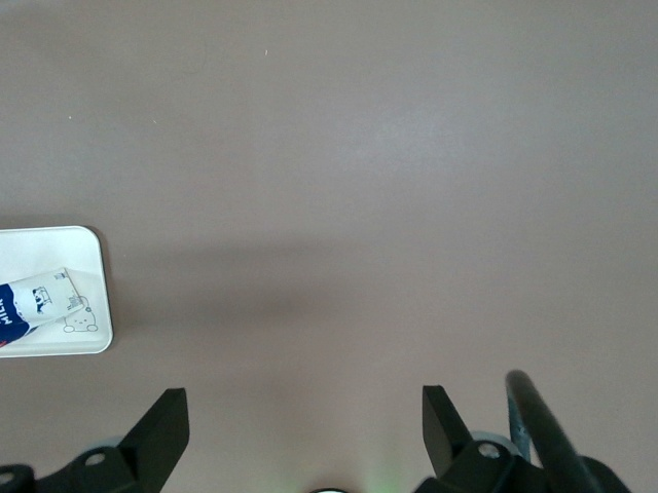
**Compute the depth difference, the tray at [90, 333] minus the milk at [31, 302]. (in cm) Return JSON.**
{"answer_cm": 9.9}

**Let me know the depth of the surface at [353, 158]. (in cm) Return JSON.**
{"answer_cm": 62.2}

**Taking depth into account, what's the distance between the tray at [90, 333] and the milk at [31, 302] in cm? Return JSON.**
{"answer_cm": 12.2}

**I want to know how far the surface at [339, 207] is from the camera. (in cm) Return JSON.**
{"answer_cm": 63.5}

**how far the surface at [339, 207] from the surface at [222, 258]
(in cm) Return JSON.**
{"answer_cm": 20.9}

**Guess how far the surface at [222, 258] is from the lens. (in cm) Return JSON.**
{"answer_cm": 65.2}

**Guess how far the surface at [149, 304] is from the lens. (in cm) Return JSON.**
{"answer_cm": 66.8}

